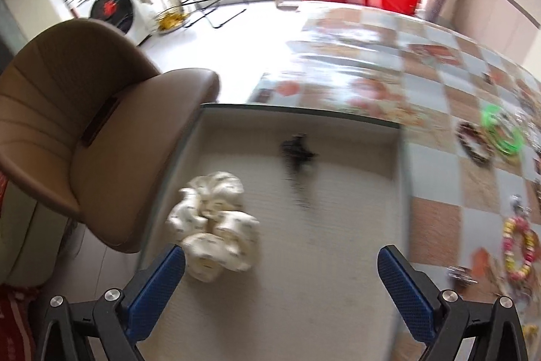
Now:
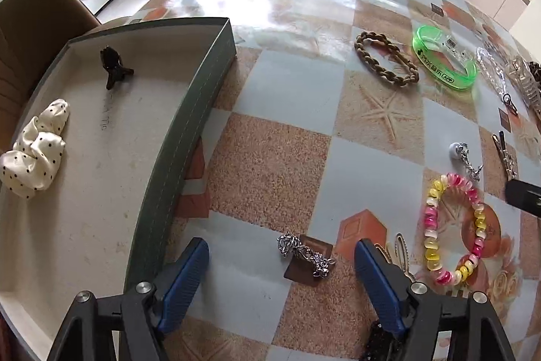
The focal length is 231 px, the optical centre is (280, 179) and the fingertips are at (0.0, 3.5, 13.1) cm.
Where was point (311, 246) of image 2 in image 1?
[461, 271]
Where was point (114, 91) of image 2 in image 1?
[297, 172]
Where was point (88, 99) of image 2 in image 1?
[256, 175]
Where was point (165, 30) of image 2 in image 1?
[343, 123]
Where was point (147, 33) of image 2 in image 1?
[321, 121]
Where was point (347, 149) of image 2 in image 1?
[469, 213]
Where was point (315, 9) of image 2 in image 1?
[422, 98]
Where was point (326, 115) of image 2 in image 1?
[456, 193]
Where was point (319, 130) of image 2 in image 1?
[455, 203]
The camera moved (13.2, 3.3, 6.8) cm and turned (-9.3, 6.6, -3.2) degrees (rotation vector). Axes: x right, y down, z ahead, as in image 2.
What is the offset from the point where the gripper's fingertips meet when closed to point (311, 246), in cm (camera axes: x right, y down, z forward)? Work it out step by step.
Match in image 1: (461, 271)
Lens distortion: too large to triangulate
Depth by eye ≈ 12.1 cm
Right of the camera = (x - centre x) × depth / focal length = (311 - 280) × 12.1 / 231 = 1.6 cm
Down from the camera = (y - centre y) × depth / focal length = (246 - 179) × 12.1 / 231 = 3.5 cm
Offset = (right, down, depth) - fingertips = (1.6, 3.5, 12.1) - (0.0, 3.5, 13.1) = (1.6, 0.0, -1.0) cm
Between the fingers? yes
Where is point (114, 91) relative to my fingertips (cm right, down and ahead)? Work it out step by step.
Match in image 1: (297, 172)
Lens distortion: too large to triangulate
Depth by eye ≈ 14.7 cm
Right of the camera ≈ -13.9 cm
Down from the camera ≈ -7.4 cm
Offset = (right, down, depth) - fingertips = (-13.9, -7.4, 14.7) - (0.0, 3.5, 13.1) = (-13.9, -10.9, 1.6) cm
Between the fingers? no
